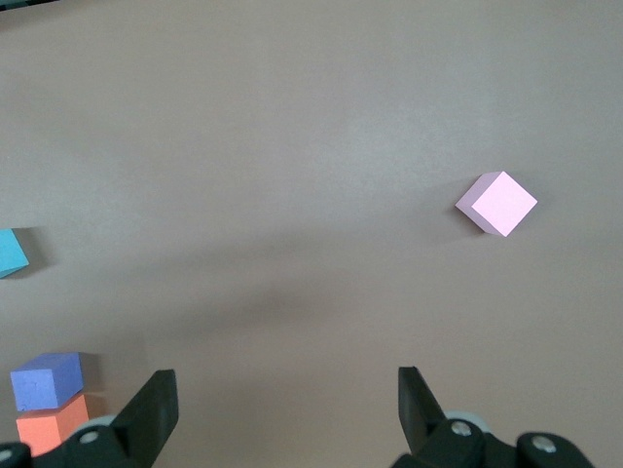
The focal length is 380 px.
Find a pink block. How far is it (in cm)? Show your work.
Pixel: (496, 202)
Edge pixels: (474, 183), (518, 223)
Apparent size = sqrt((518 - 474)^2 + (223 - 183)^2) = 59 px
Real size ≈ 7.9 cm
Distance from the camera = focal length * real size / apparent size = 380 * 7.9 / 59 = 50.9 cm
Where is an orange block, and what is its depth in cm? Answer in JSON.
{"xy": [44, 429], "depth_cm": 53.5}
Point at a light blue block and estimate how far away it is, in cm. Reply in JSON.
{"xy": [14, 260], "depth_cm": 55.4}
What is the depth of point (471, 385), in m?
0.567
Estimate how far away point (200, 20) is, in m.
0.529
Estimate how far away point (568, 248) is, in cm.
53.7
